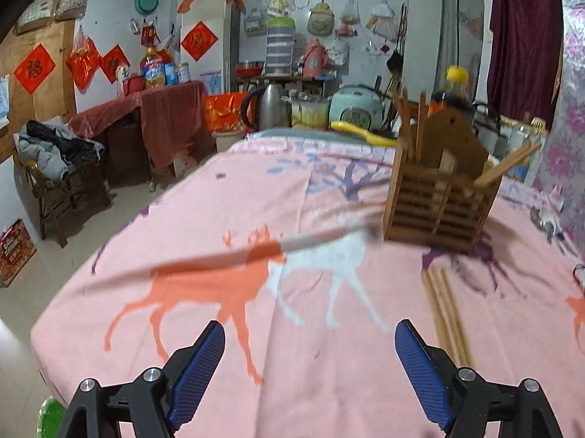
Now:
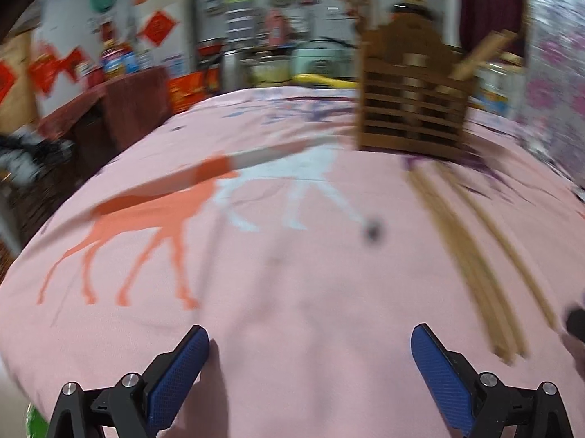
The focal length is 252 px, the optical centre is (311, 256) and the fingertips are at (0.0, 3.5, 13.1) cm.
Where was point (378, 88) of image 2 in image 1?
[409, 189]
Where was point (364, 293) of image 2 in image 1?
[376, 383]
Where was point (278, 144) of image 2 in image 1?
[319, 231]
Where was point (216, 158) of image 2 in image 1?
[267, 241]
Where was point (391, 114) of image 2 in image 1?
[418, 212]
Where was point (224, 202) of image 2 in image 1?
[276, 290]
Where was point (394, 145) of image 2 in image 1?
[416, 238]
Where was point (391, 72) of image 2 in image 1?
[423, 177]
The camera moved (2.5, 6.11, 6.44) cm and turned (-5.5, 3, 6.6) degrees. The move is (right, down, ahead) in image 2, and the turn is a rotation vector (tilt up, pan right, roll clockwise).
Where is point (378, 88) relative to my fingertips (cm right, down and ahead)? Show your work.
Match in image 1: (409, 189)
Lens distortion: too large to triangulate
Estimated depth: about 23.0 cm
Right of the camera: about 7.6 cm
Down from the camera: about -19.0 cm
From the fingertips = (right, down, depth) - fingertips = (7.6, -19.0, 23.0) - (0.0, 3.5, 13.1) = (7.6, -22.5, 9.9) cm
Would closing now pinch that exact spot? no
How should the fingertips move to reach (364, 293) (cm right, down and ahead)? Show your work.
Match in image 1: (376, 383)
Lens distortion: too large to triangulate
Estimated depth: about 13.7 cm
Right of the camera = (x - centre x) * depth / focal length = (364 - 311) * 13.7 / 252 = 2.9 cm
Down from the camera = (y - centre y) * depth / focal length = (293 - 256) * 13.7 / 252 = 2.0 cm
From the fingertips = (right, down, depth) - fingertips = (2.9, 2.0, 13.7) - (0.0, 3.5, 13.1) = (2.9, -1.5, 0.6) cm
Would closing now pinch that exact spot? maybe
